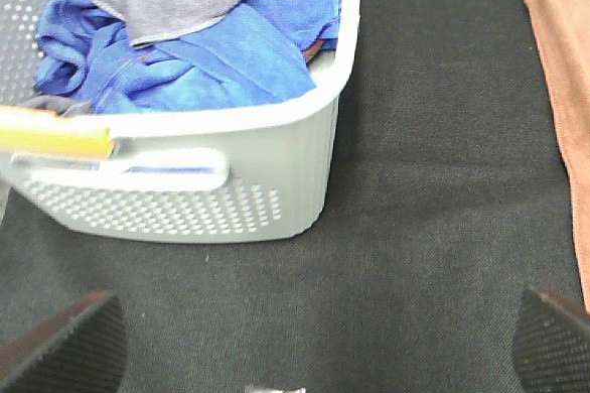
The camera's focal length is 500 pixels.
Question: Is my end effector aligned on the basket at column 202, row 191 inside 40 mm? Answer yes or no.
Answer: No.

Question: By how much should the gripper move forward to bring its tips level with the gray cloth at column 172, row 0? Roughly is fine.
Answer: Still 38 cm.

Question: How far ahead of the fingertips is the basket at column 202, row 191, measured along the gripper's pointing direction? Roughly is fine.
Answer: Something like 20 cm.

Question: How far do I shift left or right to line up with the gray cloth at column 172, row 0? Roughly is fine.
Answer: It's 13 cm left.

